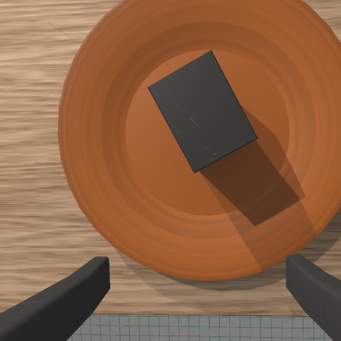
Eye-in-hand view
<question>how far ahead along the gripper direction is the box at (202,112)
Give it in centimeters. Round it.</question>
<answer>6 cm ahead.</answer>
